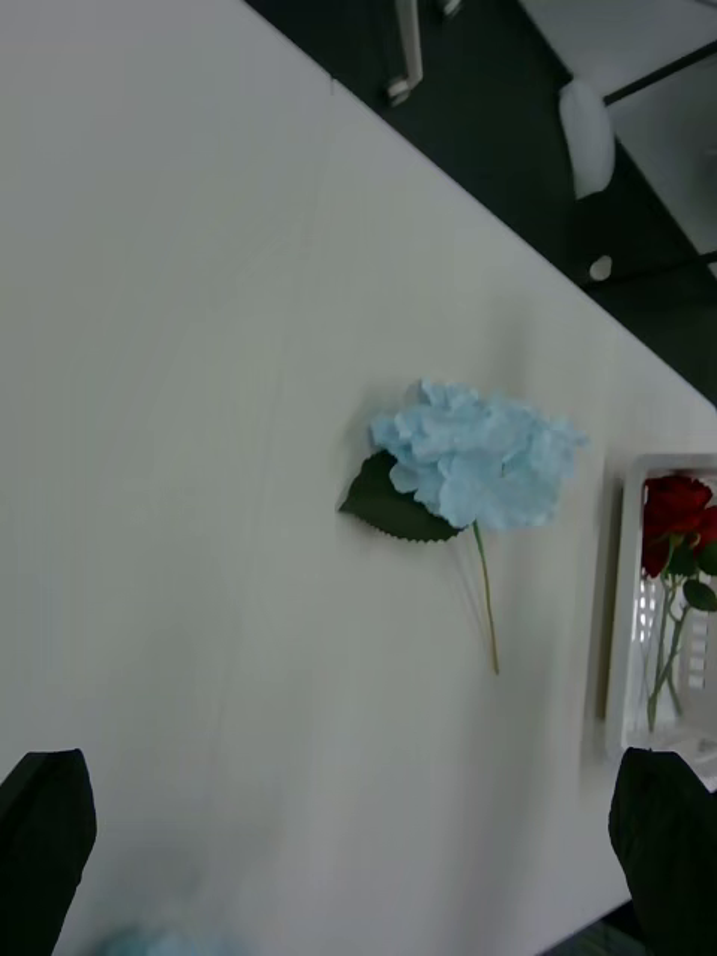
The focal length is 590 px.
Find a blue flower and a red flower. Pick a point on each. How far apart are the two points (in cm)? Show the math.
Blue flower: pixel (462, 456), depth ≈ 41.8 cm
Red flower: pixel (671, 505), depth ≈ 67.5 cm
Difference in the image plane ≈ 29.4 cm
Depth difference = 67.5 - 41.8 = 25.7 cm
Straight-line distance = √(difference in the image plane² + depth difference²) = √(29.4² + 25.7²) = 39.0 cm
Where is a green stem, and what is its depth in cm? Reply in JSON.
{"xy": [493, 643], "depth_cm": 56.1}
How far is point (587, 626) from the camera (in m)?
0.68
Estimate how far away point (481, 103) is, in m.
1.78
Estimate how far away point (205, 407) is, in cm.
36.4
